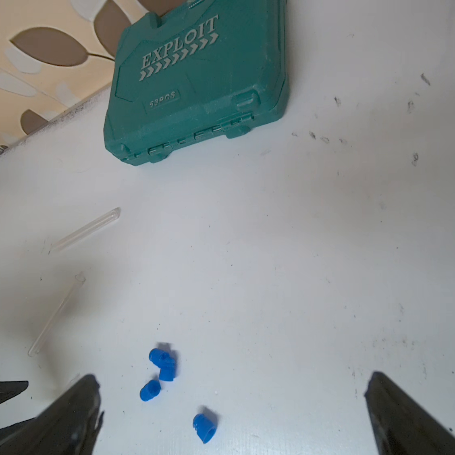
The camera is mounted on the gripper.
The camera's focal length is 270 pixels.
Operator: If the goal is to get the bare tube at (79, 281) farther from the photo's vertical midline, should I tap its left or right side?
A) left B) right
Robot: B
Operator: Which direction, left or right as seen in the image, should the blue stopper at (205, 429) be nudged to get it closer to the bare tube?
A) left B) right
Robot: A
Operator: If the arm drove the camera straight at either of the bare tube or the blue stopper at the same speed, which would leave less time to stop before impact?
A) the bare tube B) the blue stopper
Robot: B
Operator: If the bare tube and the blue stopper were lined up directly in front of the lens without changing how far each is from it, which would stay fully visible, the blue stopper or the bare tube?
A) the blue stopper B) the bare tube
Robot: A
